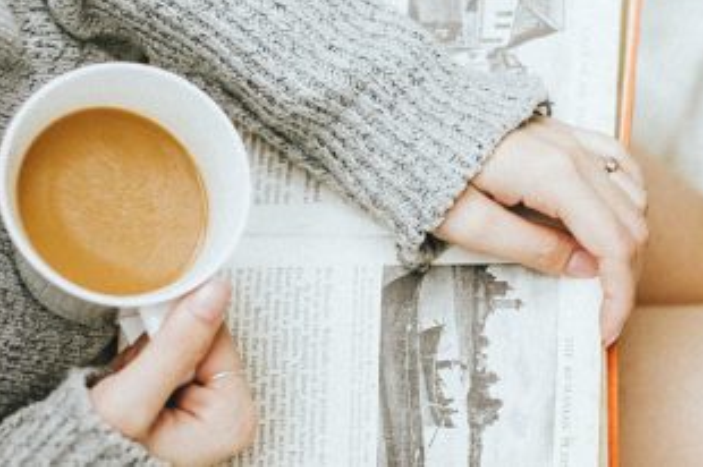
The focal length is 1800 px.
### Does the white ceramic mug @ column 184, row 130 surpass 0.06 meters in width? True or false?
True.

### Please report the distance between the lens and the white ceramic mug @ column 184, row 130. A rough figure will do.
Close to 0.68 meters.

